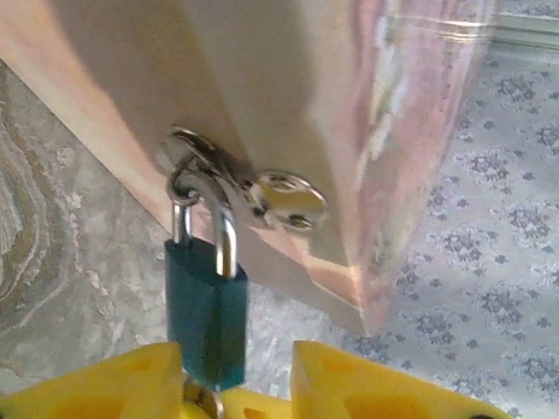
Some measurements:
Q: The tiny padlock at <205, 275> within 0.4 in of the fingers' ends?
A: no
